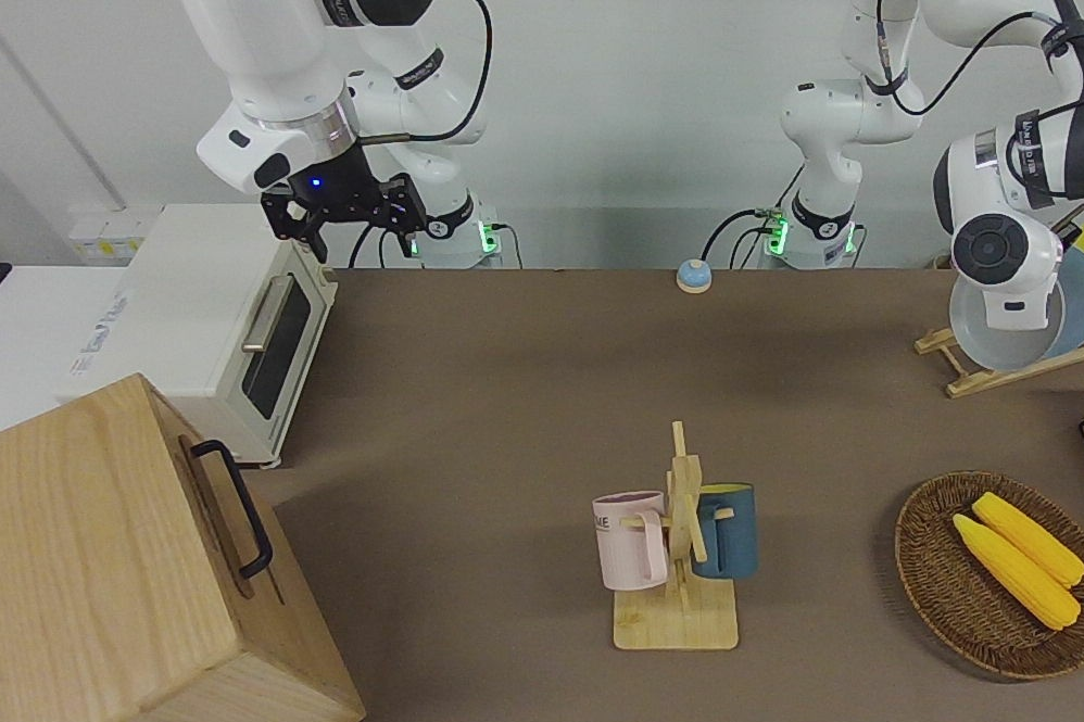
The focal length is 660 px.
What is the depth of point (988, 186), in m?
0.687
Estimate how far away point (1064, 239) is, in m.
0.866
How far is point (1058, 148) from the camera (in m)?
0.655
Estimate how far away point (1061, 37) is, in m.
0.680
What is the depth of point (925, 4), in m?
0.778
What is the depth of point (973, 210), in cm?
68.7
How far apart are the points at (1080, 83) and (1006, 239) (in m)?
0.171
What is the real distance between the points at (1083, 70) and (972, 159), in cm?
12.4
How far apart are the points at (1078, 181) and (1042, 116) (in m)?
0.077
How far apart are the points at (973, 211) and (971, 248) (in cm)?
3.8
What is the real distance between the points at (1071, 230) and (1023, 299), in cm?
15.3
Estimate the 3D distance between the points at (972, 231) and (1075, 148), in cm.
11.6
